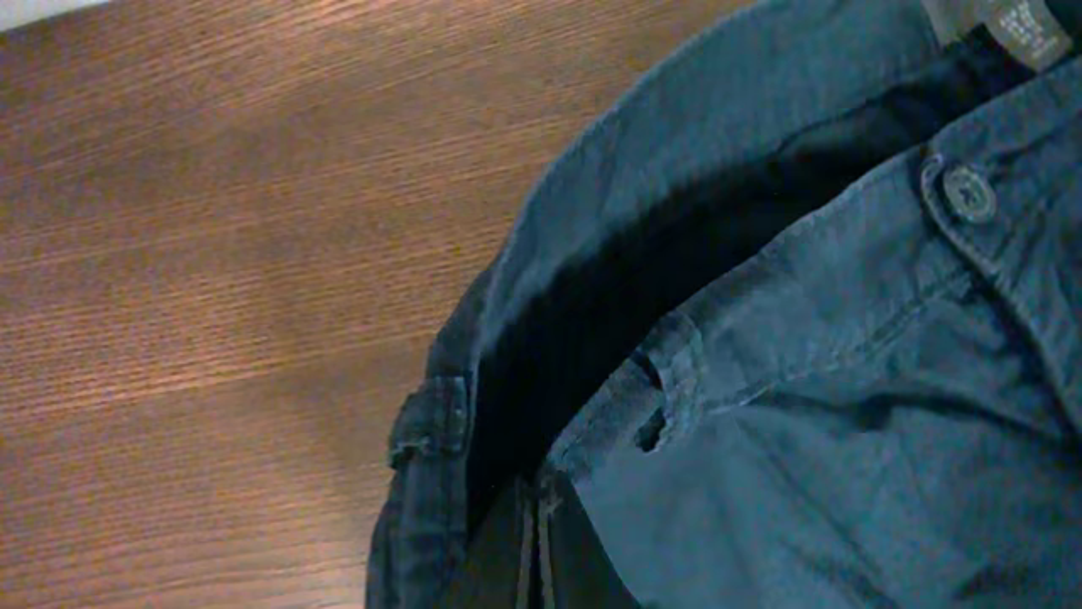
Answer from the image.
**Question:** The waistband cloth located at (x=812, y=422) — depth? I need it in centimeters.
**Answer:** The waistband cloth located at (x=812, y=422) sits about 18.2 cm away.

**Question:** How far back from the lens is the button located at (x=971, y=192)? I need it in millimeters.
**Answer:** About 174 mm.

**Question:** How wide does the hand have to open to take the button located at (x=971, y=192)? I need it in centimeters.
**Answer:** I'd say 1.5 cm.

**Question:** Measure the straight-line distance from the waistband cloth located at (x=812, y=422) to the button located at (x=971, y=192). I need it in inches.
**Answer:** Somewhere around 3.5 in.

